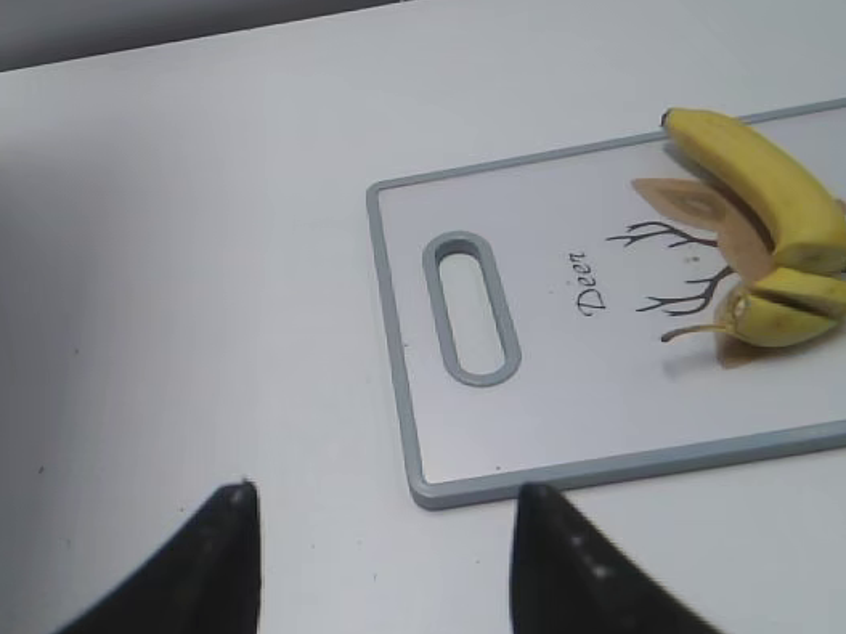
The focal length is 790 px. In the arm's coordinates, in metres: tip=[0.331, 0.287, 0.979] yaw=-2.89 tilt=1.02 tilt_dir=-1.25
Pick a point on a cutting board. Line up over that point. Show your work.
Cutting board: pixel (593, 241)
Going straight down, the gripper lands: below the picture
Offset right in the picture ≈ 0.099 m
Offset up in the picture ≈ 0.262 m
Picture right, in the arm's axes = (cos(yaw), sin(yaw)) = (cos(-2.89), sin(-2.89)) = (-0.969, -0.249)
Picture up, in the arm's axes = (-sin(yaw), cos(yaw)) = (0.249, -0.969)
Move = offset right * picture right + offset up * picture up = 0.099 * (-0.969, -0.249) + 0.262 * (0.249, -0.969) = (-0.031, -0.279) m
New position = tip + move = (0.331, 0.287) + (-0.031, -0.279) = (0.300, 0.008) m
Length of the move = sqrt((-0.031)^2 + (-0.279)^2) = 0.281 m
Lined up to begin with (within 0.02 m)? 0.281 >= 0.02, so no
